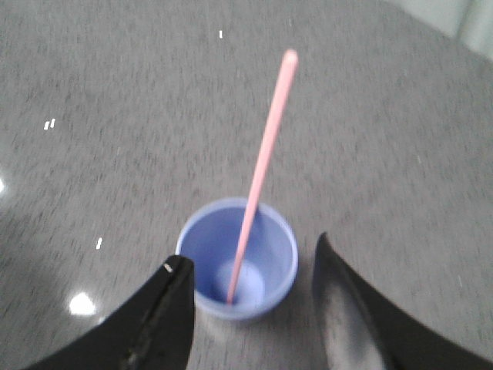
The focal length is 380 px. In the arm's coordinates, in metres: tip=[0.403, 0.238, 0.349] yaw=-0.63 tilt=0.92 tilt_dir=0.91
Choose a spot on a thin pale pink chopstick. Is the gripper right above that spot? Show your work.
Thin pale pink chopstick: pixel (290, 59)
Going straight down, the gripper lands at: (244, 365)
Offset right in the picture ≈ 0.019 m
Offset up in the picture ≈ 0.103 m
Picture right, in the arm's axes = (cos(yaw), sin(yaw)) = (cos(-0.63), sin(-0.63)) = (0.808, -0.589)
Picture up, in the arm's axes = (-sin(yaw), cos(yaw)) = (0.589, 0.808)
Move = offset right * picture right + offset up * picture up = 0.019 * (0.808, -0.589) + 0.103 * (0.589, 0.808) = (0.076, 0.072) m
Target = tip + move = (0.403, 0.238) + (0.076, 0.072) = (0.479, 0.310) m
Length of the move = sqrt(0.076^2 + 0.072^2) = 0.105 m
Lined up (within 0.02 m)? 0.105 >= 0.02, so no
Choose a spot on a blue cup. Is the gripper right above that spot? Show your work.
Blue cup: pixel (208, 240)
Going straight down, the gripper lands at: (244, 365)
Offset right in the picture ≈ -0.028 m
Offset up in the picture ≈ 0.075 m
Picture right, in the arm's axes = (cos(yaw), sin(yaw)) = (cos(-0.63), sin(-0.63)) = (0.808, -0.589)
Picture up, in the arm's axes = (-sin(yaw), cos(yaw)) = (0.589, 0.808)
Move = offset right * picture right + offset up * picture up = -0.028 * (0.808, -0.589) + 0.075 * (0.589, 0.808) = (0.022, 0.077) m
Target = tip + move = (0.403, 0.238) + (0.022, 0.077) = (0.425, 0.315) m
Length of the move = sqrt(0.022^2 + 0.077^2) = 0.080 m
Lined up (within 0.02 m)? 0.080 >= 0.02, so no
